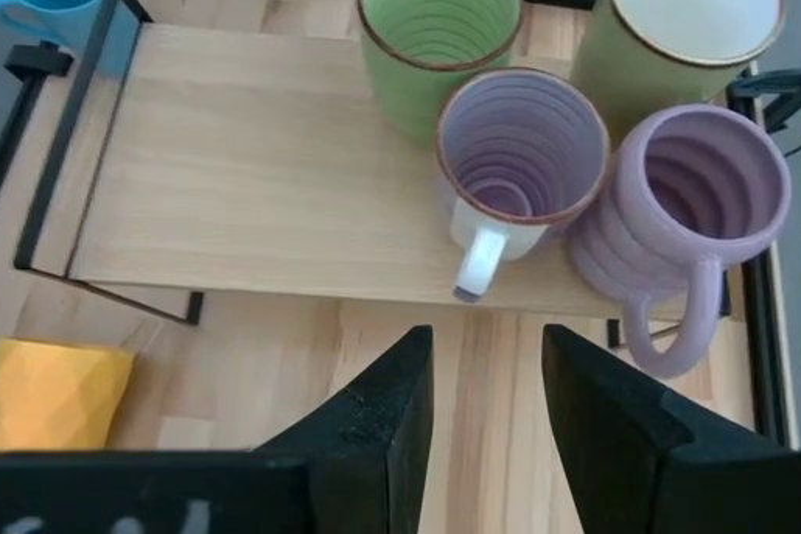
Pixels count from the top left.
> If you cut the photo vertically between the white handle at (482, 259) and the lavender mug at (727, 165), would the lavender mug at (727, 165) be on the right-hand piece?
Yes.
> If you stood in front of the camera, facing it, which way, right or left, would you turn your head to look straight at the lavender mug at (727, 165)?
Left.
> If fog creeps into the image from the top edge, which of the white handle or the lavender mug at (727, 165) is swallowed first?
The lavender mug.
